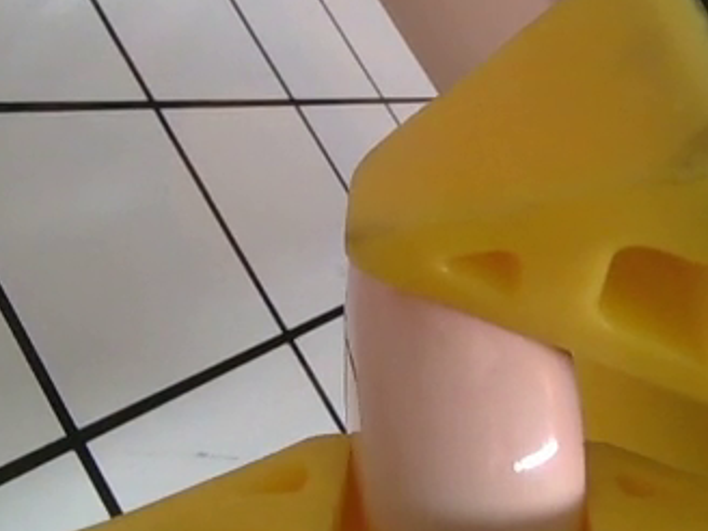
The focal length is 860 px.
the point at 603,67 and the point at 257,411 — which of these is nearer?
the point at 603,67

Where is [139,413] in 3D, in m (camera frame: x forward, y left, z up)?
(0.247, 0.058, -0.040)

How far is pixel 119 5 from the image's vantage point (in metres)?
0.342

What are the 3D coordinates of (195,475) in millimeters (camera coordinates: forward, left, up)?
(251, 43, -58)

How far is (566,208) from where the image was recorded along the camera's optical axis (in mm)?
63

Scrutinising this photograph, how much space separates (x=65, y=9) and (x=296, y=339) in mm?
146

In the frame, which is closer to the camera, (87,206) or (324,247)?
(87,206)

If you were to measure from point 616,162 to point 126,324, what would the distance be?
21.8 centimetres

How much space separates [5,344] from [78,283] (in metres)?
0.032

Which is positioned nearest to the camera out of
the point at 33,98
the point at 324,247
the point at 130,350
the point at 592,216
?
the point at 592,216

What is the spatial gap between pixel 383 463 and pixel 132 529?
21mm

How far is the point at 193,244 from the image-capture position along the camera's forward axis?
0.301m

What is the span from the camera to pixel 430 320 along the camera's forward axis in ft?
0.251

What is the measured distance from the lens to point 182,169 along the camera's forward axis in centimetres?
31.8

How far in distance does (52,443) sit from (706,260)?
195 millimetres

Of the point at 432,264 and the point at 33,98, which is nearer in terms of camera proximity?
the point at 432,264

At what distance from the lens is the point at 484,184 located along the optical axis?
0.070 meters

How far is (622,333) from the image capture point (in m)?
0.071

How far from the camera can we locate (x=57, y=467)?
221mm

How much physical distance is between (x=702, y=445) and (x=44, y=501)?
0.506ft

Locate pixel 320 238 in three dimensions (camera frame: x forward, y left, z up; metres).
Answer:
(0.366, 0.013, 0.012)

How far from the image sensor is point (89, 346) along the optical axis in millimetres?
246

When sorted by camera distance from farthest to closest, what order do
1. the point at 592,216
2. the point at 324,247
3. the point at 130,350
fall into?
1. the point at 324,247
2. the point at 130,350
3. the point at 592,216
